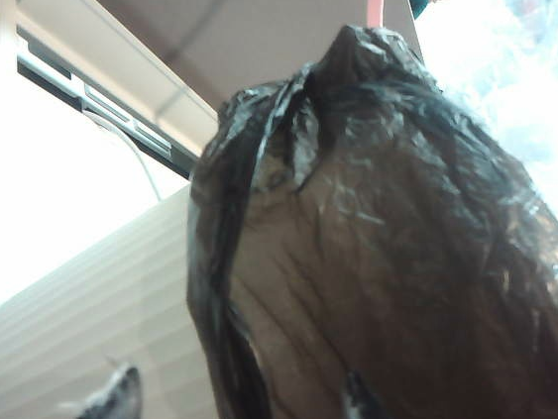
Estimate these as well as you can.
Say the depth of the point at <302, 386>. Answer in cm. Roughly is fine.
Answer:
12
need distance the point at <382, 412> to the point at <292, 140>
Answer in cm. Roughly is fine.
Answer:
8
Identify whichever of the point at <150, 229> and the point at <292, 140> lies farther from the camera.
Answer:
point at <150, 229>
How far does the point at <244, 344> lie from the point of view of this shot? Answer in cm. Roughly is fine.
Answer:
11
